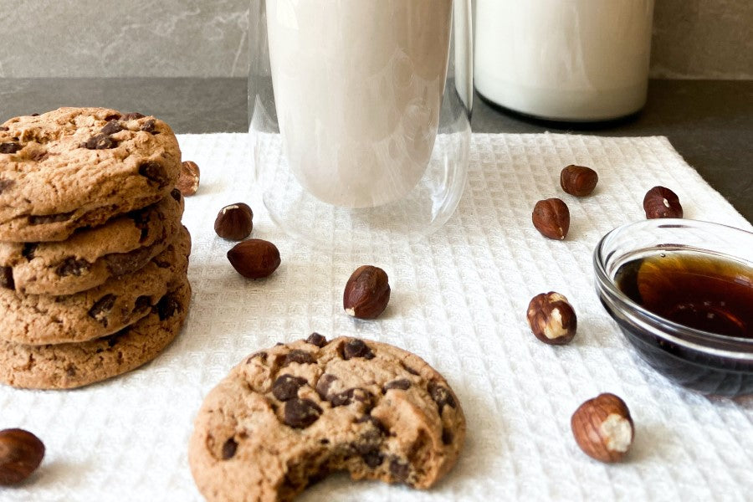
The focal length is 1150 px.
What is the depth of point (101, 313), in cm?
30.0
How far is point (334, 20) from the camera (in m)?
0.325
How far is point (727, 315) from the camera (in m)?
0.309
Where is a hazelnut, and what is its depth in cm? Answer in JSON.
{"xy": [603, 427], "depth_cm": 27.8}
